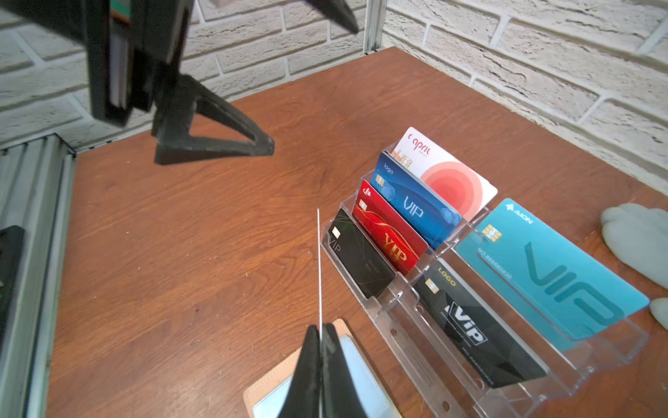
Using pixel coordinates with the origin at the top-left corner, does the red vip card at (395, 237) have a smaller x value than the black credit card at (504, 362)?
yes

To stack the red vip card at (395, 237) on top of the black credit card at (504, 362), which way across the picture must the red vip card at (395, 237) be moved, left or right?
right

With y measured downward from the top of the image, whose center has the higher y number, the black credit card at (504, 362) or the red vip card at (395, 237)?
the black credit card

If a level laser beam moves upward across the image from its bottom, which of the blue vip card at (423, 208) or the black credit card at (504, 362) does it cross first?
the black credit card

